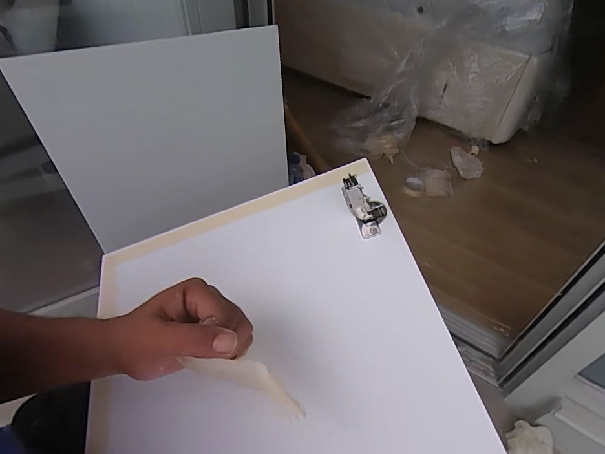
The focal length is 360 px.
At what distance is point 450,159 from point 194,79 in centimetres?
115.4

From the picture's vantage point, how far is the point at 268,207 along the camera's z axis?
0.487 meters

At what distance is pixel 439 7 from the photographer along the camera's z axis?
119.9cm

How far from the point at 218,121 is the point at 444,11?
0.993 m

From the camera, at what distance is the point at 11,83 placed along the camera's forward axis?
540 millimetres

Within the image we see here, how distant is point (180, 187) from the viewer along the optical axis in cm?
77.7

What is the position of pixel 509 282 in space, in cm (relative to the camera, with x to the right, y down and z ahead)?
(62.0, 16.7, 103.5)

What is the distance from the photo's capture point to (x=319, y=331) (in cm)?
49.5

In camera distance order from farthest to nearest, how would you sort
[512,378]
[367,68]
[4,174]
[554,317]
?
[367,68], [4,174], [512,378], [554,317]

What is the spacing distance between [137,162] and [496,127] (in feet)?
4.226

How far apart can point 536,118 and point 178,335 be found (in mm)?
1536

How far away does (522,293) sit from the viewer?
999 millimetres

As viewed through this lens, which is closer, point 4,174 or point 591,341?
point 591,341

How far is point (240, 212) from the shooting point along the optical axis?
19.47 inches

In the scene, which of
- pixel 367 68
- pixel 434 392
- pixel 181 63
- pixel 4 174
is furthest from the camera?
pixel 367 68

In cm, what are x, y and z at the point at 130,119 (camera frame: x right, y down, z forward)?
(-28.1, -17.6, 62.5)

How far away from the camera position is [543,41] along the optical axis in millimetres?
1157

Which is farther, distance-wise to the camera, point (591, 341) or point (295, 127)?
point (295, 127)

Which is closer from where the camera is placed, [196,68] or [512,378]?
[196,68]

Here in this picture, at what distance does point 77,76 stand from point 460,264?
1.037 metres

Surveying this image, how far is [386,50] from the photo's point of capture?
151.9cm

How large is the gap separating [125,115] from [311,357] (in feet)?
1.585

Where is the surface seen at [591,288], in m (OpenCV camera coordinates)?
(0.495, 0.106, 0.580)
